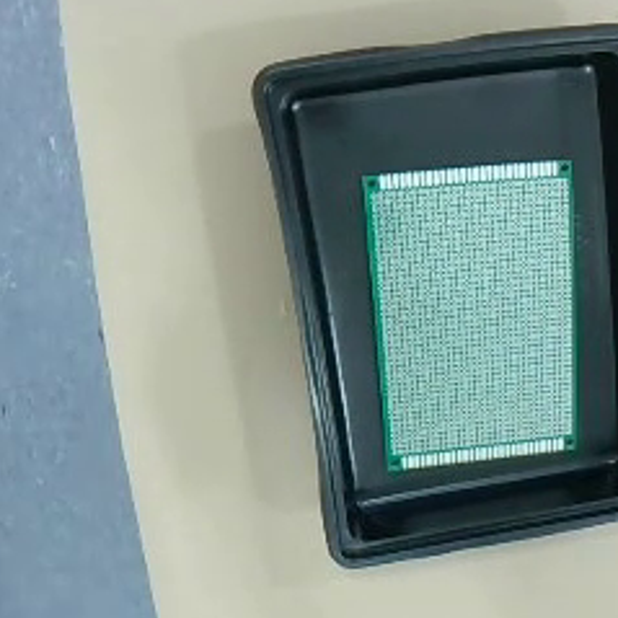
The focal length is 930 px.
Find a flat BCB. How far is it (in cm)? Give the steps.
Location: (471, 314)
Edge pixels: (466, 169), (490, 458)
Size in pixels = √((490 − 466)² + (458 − 169)²) = 290 px
Real size ≈ 11.7 cm
Distance = focal length × real size ÷ size in pixels = 930 × 11.7 ÷ 290 = 37.5 cm
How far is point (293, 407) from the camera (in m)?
0.368
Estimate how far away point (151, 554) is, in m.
0.390
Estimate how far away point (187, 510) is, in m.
0.383
